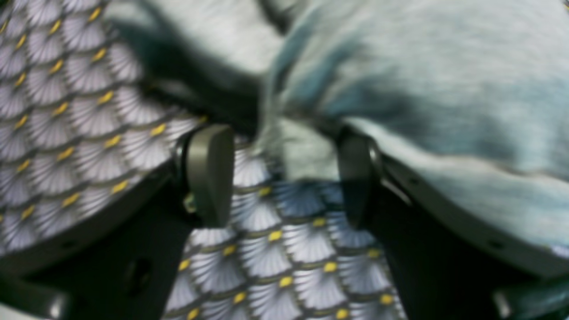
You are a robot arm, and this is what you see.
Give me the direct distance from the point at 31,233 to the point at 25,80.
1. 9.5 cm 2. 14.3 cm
1
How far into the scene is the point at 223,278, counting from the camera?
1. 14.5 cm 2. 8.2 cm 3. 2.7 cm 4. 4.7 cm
1
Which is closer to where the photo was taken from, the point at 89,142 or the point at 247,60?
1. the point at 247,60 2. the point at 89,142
1
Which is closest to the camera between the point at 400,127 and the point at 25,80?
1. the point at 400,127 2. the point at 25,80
1
